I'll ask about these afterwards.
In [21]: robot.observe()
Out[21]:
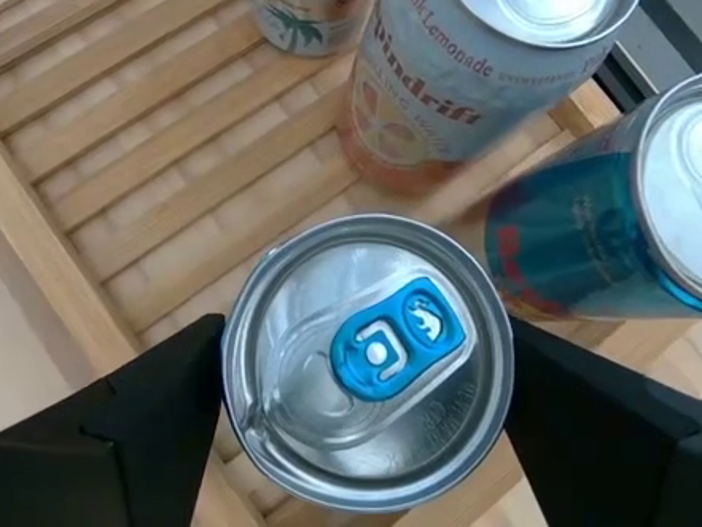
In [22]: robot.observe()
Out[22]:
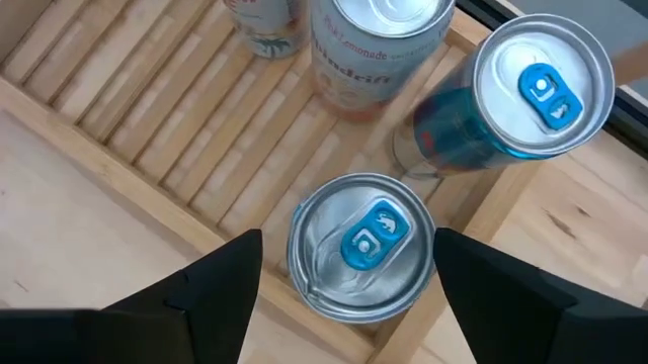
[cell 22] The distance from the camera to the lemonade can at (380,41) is 5 inches.
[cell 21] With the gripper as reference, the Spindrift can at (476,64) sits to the right.
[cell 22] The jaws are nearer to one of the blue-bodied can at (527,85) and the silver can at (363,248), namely the silver can.
